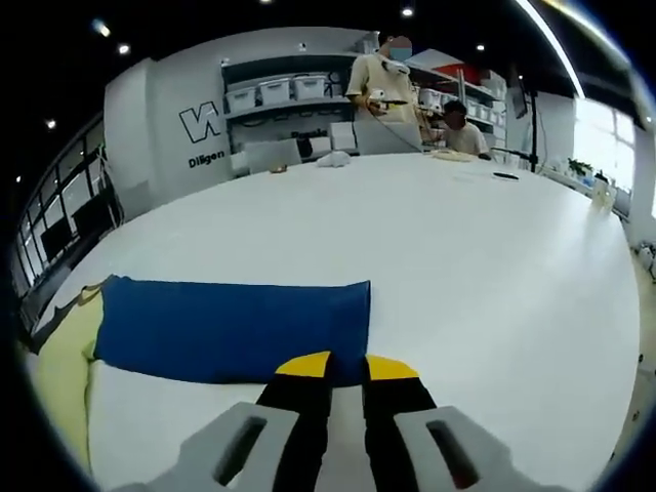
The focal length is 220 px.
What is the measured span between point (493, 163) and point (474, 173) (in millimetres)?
543

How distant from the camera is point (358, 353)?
126 millimetres

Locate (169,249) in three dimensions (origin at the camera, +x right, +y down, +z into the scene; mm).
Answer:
(-310, -14, 302)

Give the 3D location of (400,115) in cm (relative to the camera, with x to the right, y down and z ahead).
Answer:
(36.5, -87.5, 109.2)

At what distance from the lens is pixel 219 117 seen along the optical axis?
1.789 metres

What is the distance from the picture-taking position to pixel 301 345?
13.5 centimetres

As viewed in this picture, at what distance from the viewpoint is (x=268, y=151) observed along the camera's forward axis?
158.0 centimetres

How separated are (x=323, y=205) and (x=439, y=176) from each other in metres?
0.374

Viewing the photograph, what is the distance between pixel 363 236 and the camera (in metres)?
0.263

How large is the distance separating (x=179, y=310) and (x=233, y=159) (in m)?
1.886

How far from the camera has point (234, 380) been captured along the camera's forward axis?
11.3 centimetres

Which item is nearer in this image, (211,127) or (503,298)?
(503,298)

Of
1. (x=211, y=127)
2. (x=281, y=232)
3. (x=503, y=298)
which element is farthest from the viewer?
(x=211, y=127)

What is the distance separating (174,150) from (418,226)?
108.52 inches

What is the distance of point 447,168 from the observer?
66.0cm

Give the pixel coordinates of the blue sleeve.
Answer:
(230, 329)

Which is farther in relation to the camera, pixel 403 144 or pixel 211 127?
pixel 211 127

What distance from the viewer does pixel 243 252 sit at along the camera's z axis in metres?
0.259
